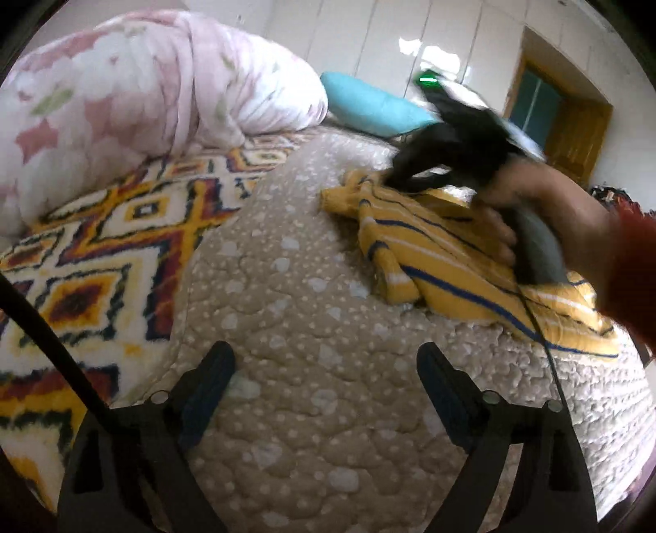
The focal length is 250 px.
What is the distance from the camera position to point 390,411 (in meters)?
0.11

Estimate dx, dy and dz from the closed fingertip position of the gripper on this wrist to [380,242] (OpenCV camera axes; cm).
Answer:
(3.7, -5.7, 3.8)

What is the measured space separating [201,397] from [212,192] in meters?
0.22

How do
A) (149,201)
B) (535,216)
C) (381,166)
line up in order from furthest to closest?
(381,166)
(149,201)
(535,216)

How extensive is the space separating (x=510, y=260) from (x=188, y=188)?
31.8 centimetres

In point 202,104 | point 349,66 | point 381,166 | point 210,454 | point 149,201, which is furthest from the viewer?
point 349,66

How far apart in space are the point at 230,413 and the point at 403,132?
2.826ft

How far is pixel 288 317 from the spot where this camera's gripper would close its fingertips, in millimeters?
25

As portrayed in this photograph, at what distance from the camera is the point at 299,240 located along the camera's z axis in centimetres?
19.9

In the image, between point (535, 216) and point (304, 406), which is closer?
point (304, 406)

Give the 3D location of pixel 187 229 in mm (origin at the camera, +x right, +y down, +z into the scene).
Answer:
(-117, -38, 187)

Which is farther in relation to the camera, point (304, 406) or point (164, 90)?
point (164, 90)

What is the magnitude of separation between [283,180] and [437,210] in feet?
0.59

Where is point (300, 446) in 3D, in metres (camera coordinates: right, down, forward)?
(-0.010, 0.067, 0.082)

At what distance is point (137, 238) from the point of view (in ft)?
0.54

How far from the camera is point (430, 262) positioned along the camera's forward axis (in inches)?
6.61

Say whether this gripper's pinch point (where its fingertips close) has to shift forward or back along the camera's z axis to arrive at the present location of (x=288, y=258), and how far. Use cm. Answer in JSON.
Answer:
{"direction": "forward", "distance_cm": 4.9}

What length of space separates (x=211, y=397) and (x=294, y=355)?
4.9 centimetres

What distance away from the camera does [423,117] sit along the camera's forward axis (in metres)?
0.65

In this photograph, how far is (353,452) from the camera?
85 mm

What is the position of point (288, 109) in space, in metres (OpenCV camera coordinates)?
(-0.082, -0.355, 0.453)

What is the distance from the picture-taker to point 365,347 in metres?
0.14

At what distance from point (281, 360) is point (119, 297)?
4.46 inches

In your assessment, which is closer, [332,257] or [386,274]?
[386,274]

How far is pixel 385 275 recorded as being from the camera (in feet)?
0.53

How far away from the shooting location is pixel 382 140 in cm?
81.7

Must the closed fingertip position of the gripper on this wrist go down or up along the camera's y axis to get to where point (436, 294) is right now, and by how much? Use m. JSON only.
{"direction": "up", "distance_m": 0.021}
